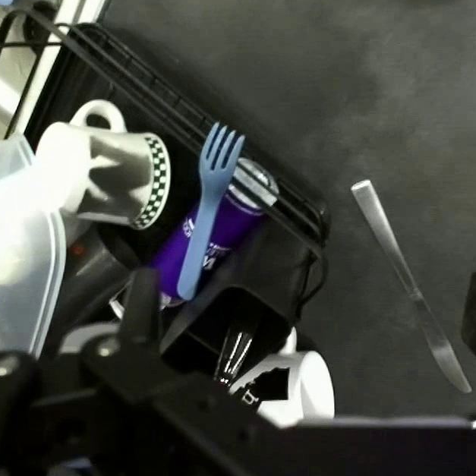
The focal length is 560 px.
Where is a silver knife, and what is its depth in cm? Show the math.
Location: (368, 201)
Endpoints: (359, 182), (461, 391)
Apparent span = √((461 − 359)² + (391 − 182)²) = 233 px
Actual span ≈ 22.0 cm
Depth = focal length × actual span ÷ apparent span = 560 × 22.0 ÷ 233 = 52.9 cm
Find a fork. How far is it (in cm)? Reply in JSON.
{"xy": [223, 146], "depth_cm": 36.9}
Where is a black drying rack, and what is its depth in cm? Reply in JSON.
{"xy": [99, 68], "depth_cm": 39.8}
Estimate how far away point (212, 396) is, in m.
0.091
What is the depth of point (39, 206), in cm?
43.0
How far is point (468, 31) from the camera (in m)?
0.404
